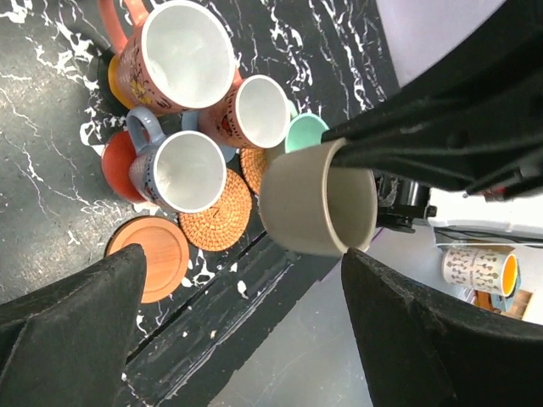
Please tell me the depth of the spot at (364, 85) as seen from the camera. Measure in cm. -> 61.6
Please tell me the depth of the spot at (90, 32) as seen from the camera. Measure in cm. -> 32.7
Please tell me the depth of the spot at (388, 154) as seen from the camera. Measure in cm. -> 19.2
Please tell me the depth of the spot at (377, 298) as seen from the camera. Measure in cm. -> 10.9
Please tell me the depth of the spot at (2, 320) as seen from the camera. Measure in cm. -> 6.7
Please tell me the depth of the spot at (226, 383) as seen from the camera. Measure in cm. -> 45.2
